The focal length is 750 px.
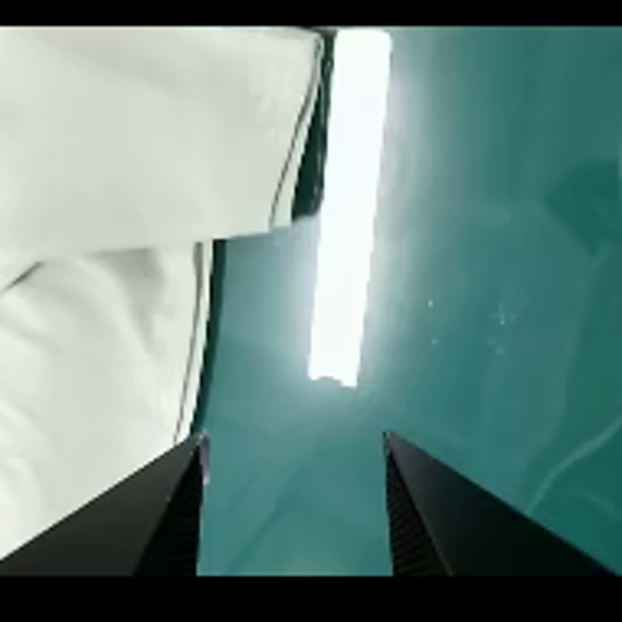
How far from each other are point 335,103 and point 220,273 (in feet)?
0.327

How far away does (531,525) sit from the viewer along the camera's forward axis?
0.122 metres

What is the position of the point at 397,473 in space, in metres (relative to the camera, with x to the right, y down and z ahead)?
(0.018, 0.033, 0.153)

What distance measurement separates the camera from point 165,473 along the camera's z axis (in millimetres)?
140

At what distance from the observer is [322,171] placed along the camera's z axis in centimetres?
33.2

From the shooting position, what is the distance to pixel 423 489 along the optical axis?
0.453ft

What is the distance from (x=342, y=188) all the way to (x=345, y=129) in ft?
0.082

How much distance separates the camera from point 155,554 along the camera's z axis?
12.3 centimetres

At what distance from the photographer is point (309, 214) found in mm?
340

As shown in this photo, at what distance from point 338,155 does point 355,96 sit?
0.082 ft

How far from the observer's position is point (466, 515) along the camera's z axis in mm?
124

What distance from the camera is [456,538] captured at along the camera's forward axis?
12.0 cm

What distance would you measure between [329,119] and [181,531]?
0.222 metres

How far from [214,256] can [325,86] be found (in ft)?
0.322

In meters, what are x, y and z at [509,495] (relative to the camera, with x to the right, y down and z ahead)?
(0.088, 0.083, 0.339)

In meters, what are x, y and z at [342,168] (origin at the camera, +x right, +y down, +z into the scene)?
(0.013, -0.061, 0.328)

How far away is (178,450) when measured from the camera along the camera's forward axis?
15.5 centimetres
